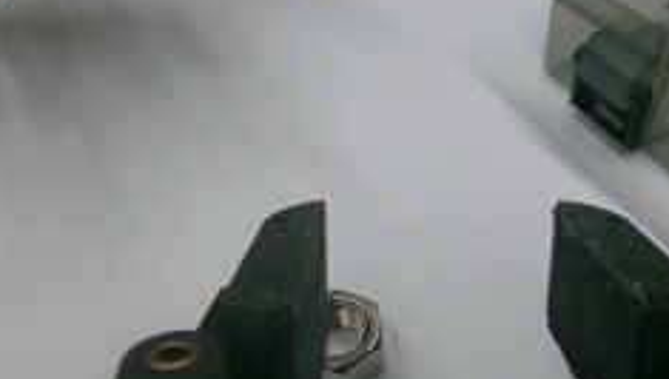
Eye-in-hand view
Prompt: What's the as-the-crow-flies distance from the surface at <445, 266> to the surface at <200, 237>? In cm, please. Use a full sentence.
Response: In the real scene, the surface at <445, 266> and the surface at <200, 237> are separated by 7.2 centimetres, point to point.

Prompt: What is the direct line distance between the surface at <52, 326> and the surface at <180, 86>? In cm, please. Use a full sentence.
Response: The vector from the surface at <52, 326> to the surface at <180, 86> has a length of 10.1 centimetres.

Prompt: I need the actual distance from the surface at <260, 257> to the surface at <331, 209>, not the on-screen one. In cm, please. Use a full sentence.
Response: Measured in 3D, the distance from the surface at <260, 257> to the surface at <331, 209> is 10.2 centimetres.

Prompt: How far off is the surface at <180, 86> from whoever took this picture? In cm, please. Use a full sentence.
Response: Relative to the camera, the surface at <180, 86> sits at a depth of 23.6 centimetres.

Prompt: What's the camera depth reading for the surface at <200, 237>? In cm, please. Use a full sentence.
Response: Relative to the camera, the surface at <200, 237> sits at a depth of 18.5 centimetres.

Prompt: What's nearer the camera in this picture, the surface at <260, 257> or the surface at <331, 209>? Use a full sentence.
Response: Measured from the camera, the closer of the surface at <260, 257> and the surface at <331, 209> is the surface at <260, 257>.

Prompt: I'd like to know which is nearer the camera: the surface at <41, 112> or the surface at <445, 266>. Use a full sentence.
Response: Looking at the surface at <41, 112> and the surface at <445, 266>, the camera sits closer to the surface at <445, 266>.

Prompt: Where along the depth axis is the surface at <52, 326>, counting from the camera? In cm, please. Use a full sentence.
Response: As far as I can tell, the surface at <52, 326> is 17.1 centimetres from the camera.

